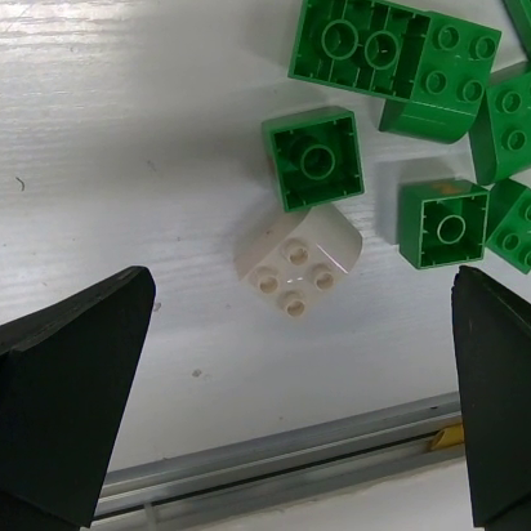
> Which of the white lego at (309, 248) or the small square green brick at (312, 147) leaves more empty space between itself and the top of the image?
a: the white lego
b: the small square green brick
a
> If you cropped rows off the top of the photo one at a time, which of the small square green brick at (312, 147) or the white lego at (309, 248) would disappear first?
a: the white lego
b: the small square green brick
b
